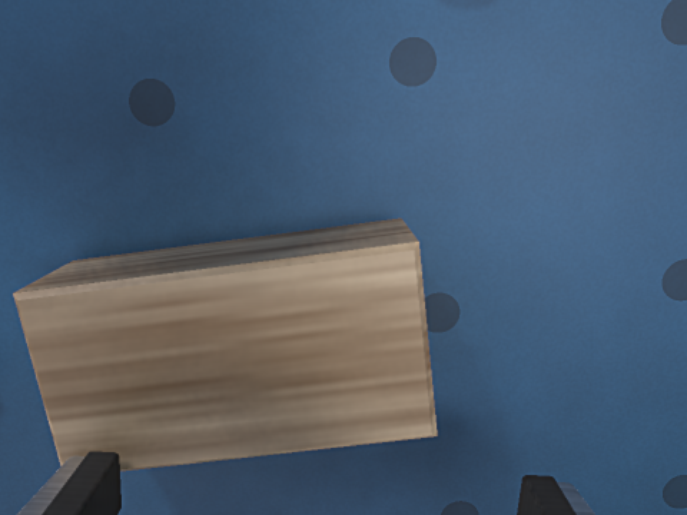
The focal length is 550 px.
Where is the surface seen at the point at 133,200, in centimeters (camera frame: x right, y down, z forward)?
(-4.6, -1.3, 12.1)

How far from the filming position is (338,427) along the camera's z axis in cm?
10.5

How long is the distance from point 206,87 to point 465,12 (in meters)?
0.055

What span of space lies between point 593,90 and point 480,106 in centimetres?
2.4

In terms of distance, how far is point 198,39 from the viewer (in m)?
0.113

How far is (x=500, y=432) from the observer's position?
0.136 metres

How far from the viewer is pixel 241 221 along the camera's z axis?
122 mm

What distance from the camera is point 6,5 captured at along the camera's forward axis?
0.363 feet

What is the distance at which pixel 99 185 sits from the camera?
120 mm

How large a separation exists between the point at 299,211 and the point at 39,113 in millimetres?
59

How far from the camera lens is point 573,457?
139mm

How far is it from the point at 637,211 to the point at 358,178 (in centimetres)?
6.2

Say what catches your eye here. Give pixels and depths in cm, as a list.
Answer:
- block [235,346]: 10.1 cm

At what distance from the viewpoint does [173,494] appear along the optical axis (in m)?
0.139

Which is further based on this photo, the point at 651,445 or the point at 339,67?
the point at 651,445

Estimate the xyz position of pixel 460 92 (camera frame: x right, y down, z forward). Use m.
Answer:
(0.024, -0.035, 0.117)
